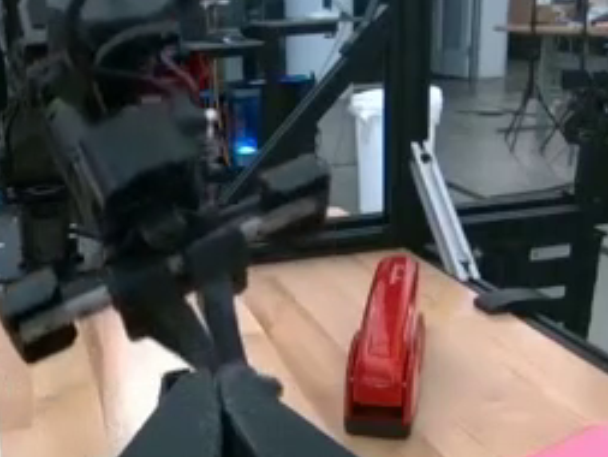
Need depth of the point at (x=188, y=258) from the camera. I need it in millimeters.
It's about 377 mm away.
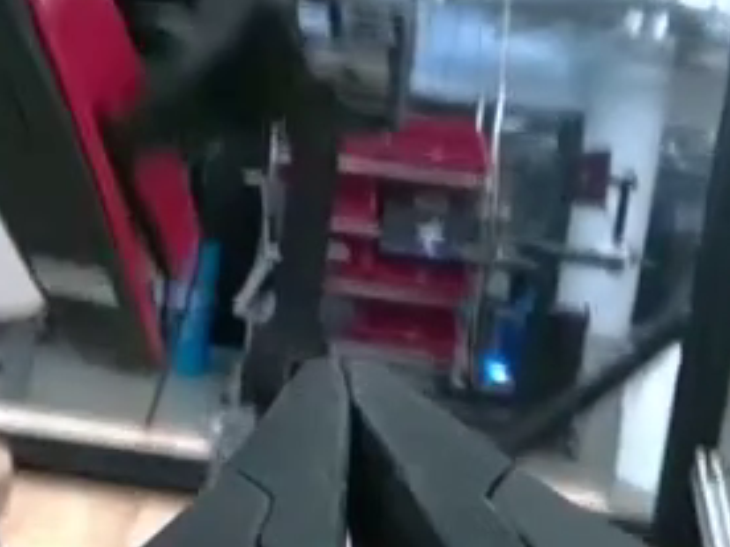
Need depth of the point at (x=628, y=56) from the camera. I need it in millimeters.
It's about 4148 mm away.
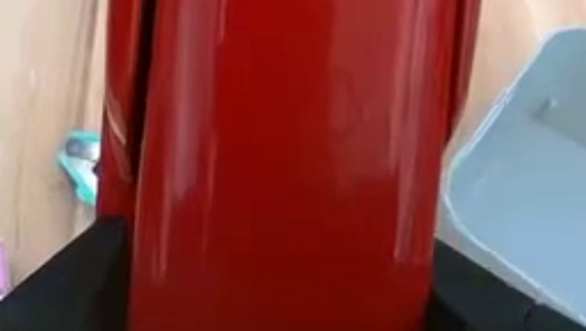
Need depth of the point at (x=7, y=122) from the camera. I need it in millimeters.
It's about 416 mm away.
